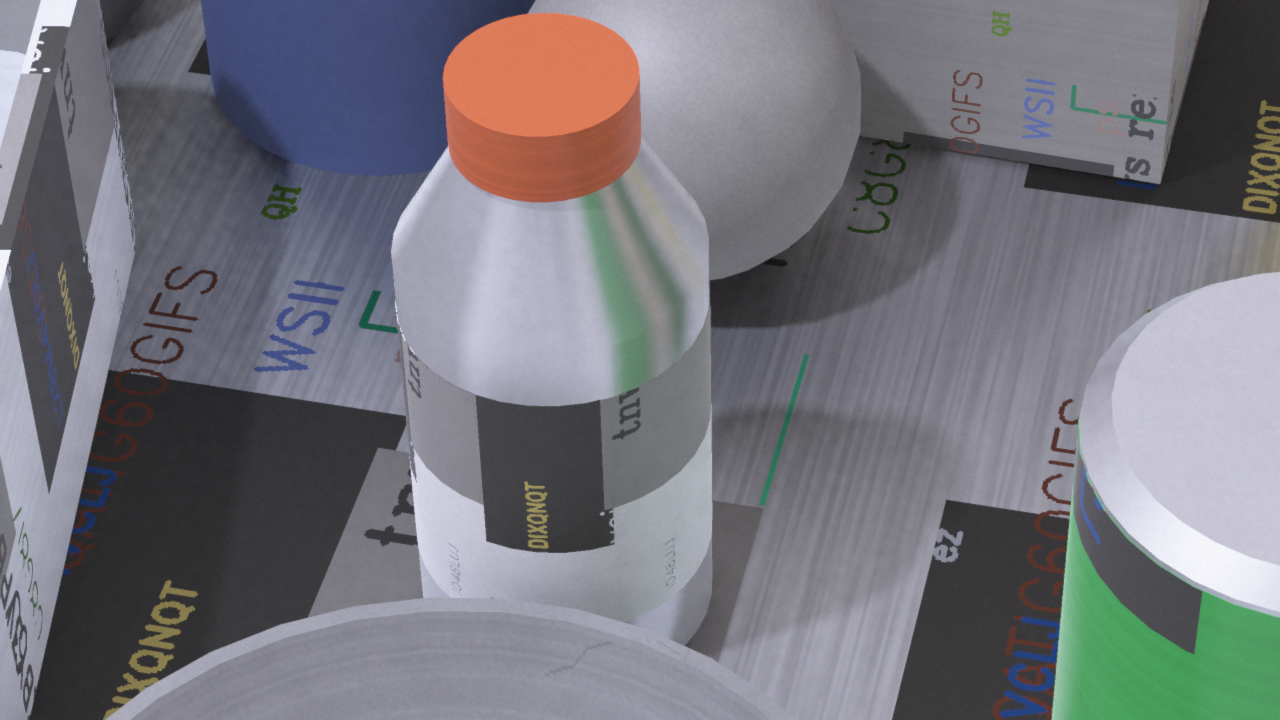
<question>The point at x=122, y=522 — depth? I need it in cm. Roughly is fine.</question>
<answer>63 cm</answer>
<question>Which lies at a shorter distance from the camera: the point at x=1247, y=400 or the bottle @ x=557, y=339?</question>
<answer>The point at x=1247, y=400</answer>
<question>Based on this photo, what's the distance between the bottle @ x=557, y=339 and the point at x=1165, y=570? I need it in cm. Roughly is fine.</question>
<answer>12 cm</answer>
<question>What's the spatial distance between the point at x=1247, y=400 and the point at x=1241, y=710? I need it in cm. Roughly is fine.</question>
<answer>4 cm</answer>
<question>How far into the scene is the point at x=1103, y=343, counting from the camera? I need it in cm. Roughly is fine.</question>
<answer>66 cm</answer>
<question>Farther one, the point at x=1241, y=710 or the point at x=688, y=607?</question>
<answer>The point at x=688, y=607</answer>
